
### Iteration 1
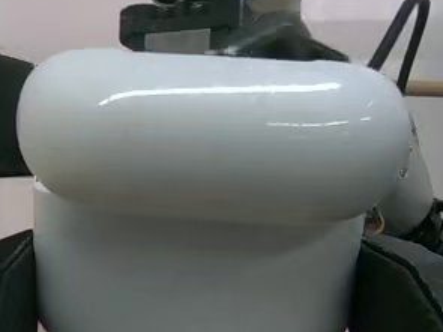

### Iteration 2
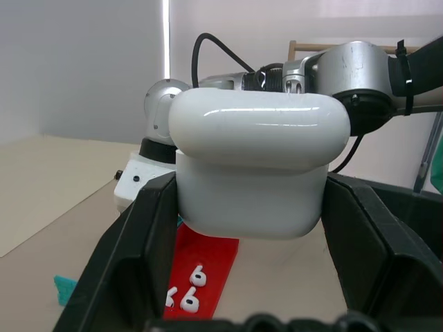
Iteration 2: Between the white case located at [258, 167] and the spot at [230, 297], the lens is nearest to the white case located at [258, 167].
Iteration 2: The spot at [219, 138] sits 8 cm from the camera.
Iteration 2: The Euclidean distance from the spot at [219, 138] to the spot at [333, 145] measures 3 cm.
